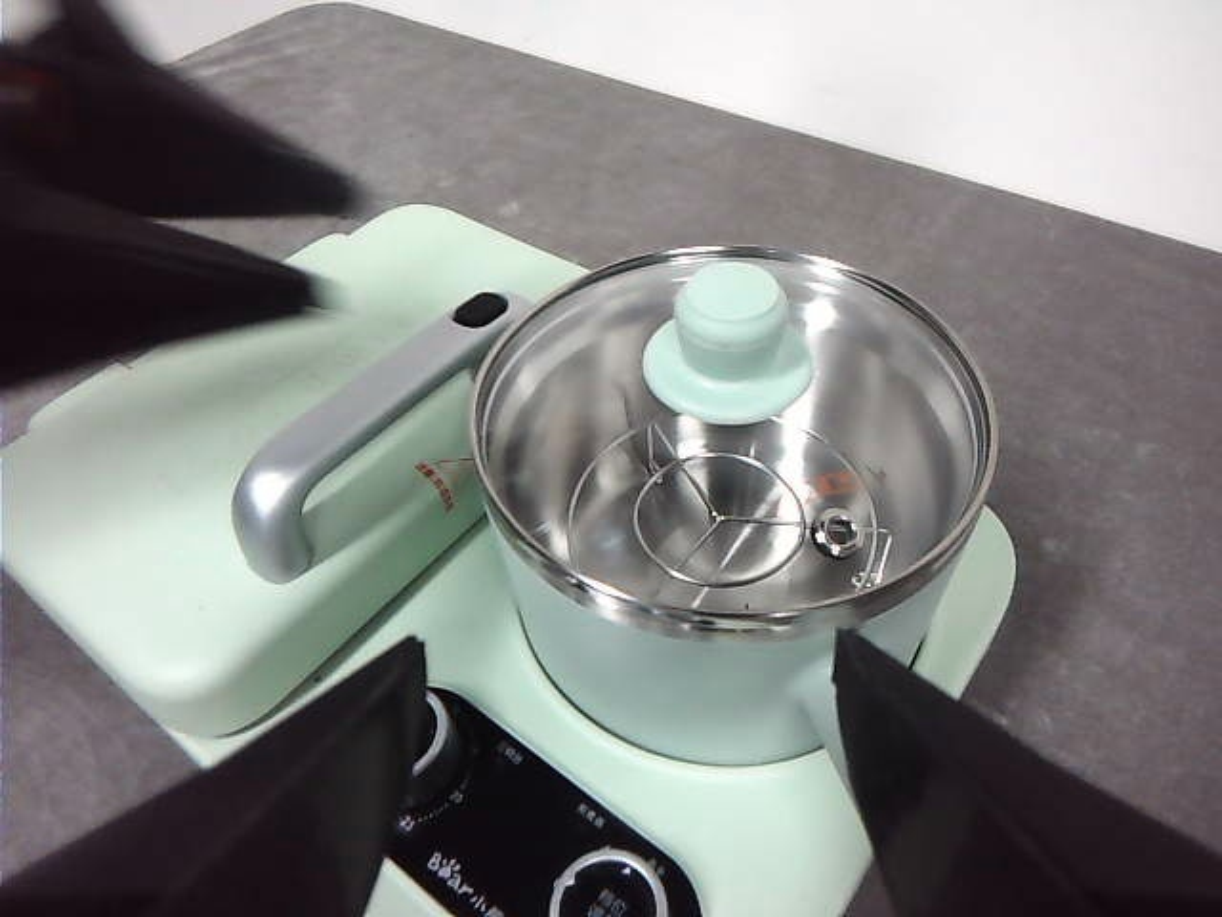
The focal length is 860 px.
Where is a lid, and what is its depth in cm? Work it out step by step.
Pixel: (659, 386)
Edge pixels: (476, 439), (993, 439)
Apparent size = 993 − 476 = 517 px
True size ≈ 15.0 cm
Distance = focal length × true size ÷ apparent size = 860 × 15.0 ÷ 517 = 25.0 cm
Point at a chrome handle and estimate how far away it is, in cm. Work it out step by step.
Pixel: (312, 447)
Edge pixels: (245, 555), (446, 315)
Apparent size = √((446 − 245)² + (555 − 315)²) = 313 px
True size ≈ 11.0 cm
Distance = focal length × true size ÷ apparent size = 860 × 11.0 ÷ 313 = 30.2 cm
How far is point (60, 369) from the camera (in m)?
0.168
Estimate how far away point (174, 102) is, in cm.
20.5
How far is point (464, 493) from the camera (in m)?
0.329
